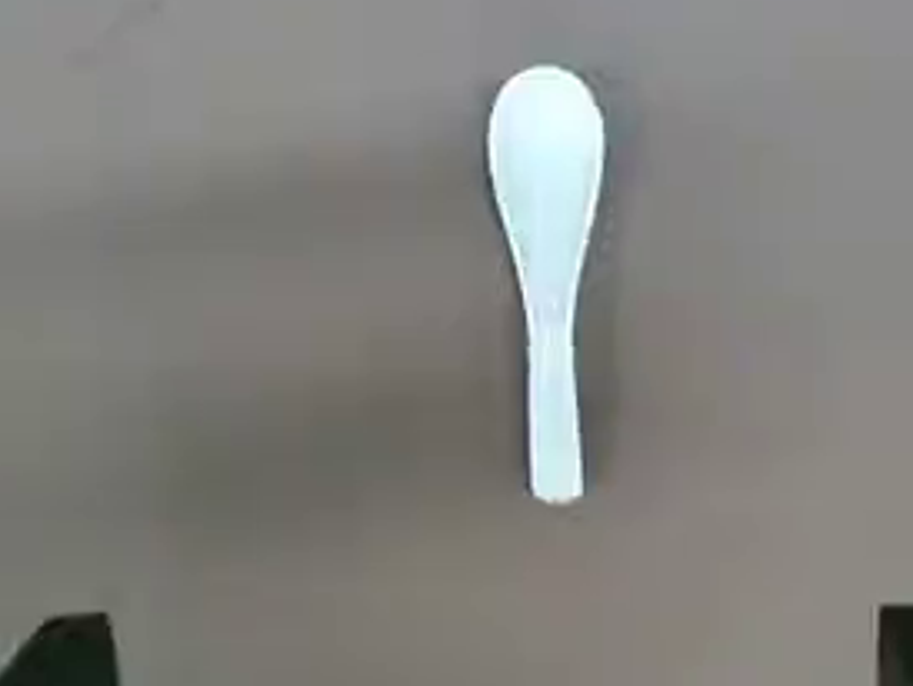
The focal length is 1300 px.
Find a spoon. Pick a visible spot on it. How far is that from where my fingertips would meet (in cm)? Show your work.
Where the fingertips would meet: at (510, 617), depth ≈ 15.6 cm
Spoon: at (544, 124), depth ≈ 39.8 cm
Ahead = object depth − fingertip depth = 39.8 − 15.6 = 24.2 cm
Right of the fingertips ≈ -0.3 cm
Down from the fingertips ≈ -6.7 cm
Straight-line distance = √(ahead² + right² + down²) = √(24.2² + (-0.3)² + (-6.7)²) = 25.1 cm
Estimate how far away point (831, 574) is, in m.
0.43
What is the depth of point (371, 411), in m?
0.42
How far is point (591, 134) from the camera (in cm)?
40.0
